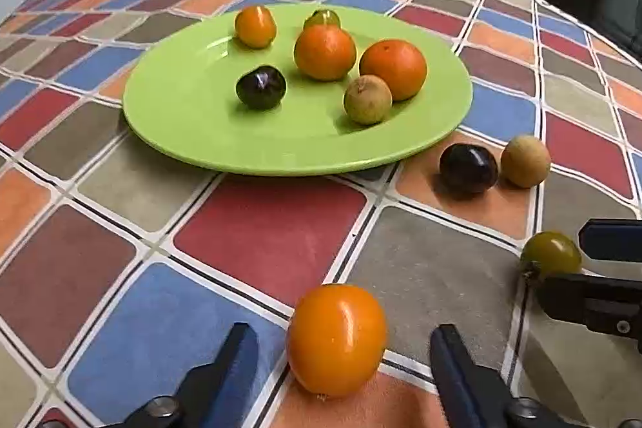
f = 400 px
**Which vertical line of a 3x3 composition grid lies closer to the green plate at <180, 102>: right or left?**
Left

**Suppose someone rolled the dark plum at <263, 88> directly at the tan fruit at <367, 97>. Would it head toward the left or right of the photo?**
Right

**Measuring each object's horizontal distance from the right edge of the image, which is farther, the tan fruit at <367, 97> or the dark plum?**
The dark plum

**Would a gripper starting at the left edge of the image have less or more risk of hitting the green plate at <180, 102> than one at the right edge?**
More

